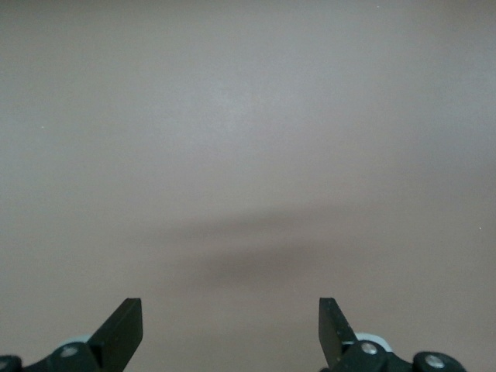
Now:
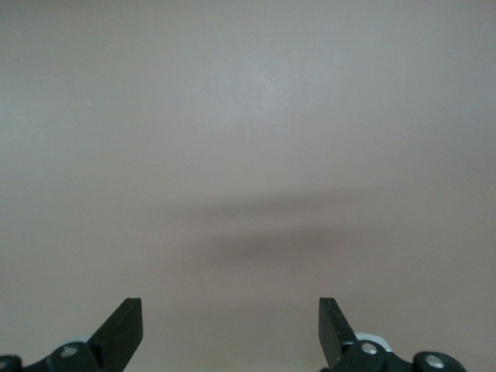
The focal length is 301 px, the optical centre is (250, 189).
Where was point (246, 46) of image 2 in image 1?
[208, 68]
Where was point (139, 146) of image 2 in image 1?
[100, 170]
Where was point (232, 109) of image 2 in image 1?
[195, 131]
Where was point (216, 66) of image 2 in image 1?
[178, 88]
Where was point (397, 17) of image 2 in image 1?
[352, 42]
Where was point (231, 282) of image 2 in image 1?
[200, 309]
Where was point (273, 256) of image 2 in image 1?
[243, 279]
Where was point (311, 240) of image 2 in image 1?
[281, 261]
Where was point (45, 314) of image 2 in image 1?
out of view
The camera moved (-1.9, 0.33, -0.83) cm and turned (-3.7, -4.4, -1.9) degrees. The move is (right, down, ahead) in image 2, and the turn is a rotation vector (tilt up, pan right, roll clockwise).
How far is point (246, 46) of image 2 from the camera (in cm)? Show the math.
Same point in image 1: (208, 68)
Lens distortion: small
With the camera's turn undone = (208, 68) rotated by (3.7, 4.4, 1.9) degrees = (235, 45)
Disparity in x = 235 - 246 = -11 px
Pixels from centre = 235 - 250 = -15 px
Depth = (focal length · move right - pixels from centre · move ahead) / disparity = (301 · (-1.9) - (-15) · (-0.83)) / (-11) = (-571.9 - 12.45) / (-11) = -584.35 / (-11) = 53.1 cm
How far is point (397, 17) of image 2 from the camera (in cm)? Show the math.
Same point in image 1: (352, 42)
Lens distortion: small
With the camera's turn undone = (352, 42) rotated by (3.7, 4.4, 1.9) degrees = (388, 16)
Disparity in x = 388 - 397 = -9 px, too small to triangulate
Estimated depth ≈ 50.2 cm
